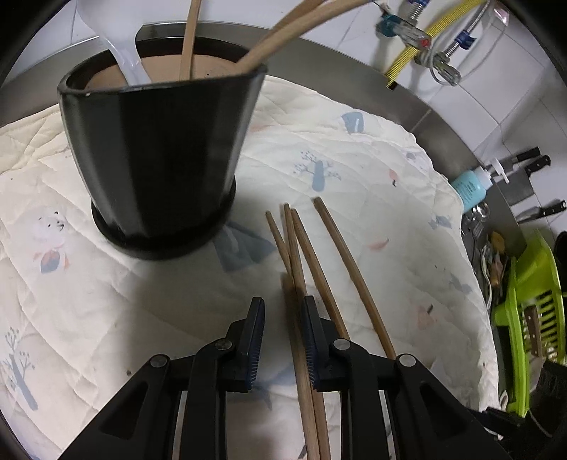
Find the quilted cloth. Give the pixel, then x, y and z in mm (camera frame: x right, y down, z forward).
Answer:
(372, 177), at (114, -88, 255)

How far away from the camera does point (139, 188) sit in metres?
0.075

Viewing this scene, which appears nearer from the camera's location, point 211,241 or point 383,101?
point 211,241

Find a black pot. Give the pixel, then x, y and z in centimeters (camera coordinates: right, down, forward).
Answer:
[156,159], at (-4.7, -3.2, 6.6)

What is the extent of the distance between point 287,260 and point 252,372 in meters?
0.094

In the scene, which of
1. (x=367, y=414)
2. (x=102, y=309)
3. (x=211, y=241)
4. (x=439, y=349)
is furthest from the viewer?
(x=439, y=349)

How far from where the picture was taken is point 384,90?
0.274 metres

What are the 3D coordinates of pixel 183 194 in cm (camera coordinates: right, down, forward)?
(-4.7, -2.4, 9.4)

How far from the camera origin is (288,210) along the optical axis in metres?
0.179

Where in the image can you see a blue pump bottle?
(471, 188)

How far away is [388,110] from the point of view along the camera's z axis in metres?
0.328

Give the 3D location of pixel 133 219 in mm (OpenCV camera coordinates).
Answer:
(-78, -13, 93)

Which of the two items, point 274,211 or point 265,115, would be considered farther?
point 265,115

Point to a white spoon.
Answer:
(121, 53)

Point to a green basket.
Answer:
[532,318]

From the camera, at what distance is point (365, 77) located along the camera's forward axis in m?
0.242

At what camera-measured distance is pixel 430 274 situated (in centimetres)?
21.4

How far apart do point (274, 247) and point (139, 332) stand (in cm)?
11.0

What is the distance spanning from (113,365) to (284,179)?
0.657 feet

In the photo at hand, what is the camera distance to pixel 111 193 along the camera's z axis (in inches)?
2.86

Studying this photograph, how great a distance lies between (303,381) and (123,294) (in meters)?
0.125

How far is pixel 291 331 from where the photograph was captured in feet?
0.443
